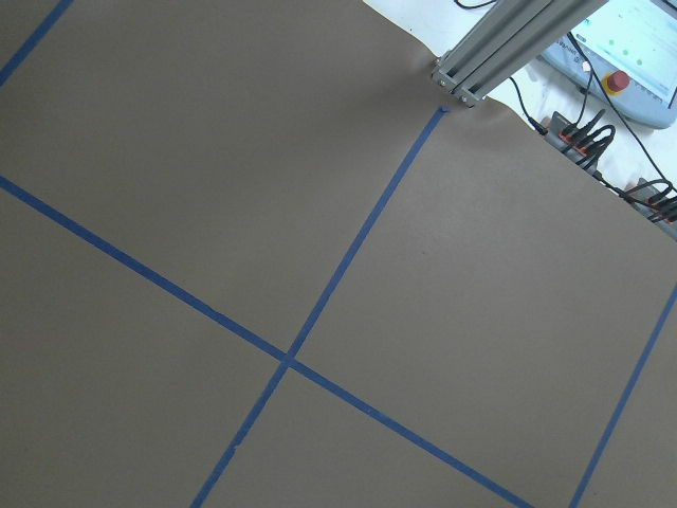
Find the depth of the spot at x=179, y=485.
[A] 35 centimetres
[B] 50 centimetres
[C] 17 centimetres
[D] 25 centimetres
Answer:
[B] 50 centimetres
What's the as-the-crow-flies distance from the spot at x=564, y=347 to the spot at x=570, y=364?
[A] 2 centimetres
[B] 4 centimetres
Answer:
[A] 2 centimetres
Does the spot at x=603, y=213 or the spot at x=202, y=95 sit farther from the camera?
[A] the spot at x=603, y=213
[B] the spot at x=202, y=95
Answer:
[A] the spot at x=603, y=213
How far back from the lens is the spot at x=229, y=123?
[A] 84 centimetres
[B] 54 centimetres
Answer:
[B] 54 centimetres
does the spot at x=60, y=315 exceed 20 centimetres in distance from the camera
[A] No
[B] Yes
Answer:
[B] Yes
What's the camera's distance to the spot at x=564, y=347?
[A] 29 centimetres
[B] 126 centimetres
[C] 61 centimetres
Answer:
[C] 61 centimetres
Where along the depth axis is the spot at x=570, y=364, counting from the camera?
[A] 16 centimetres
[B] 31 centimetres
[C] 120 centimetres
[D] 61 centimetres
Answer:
[D] 61 centimetres
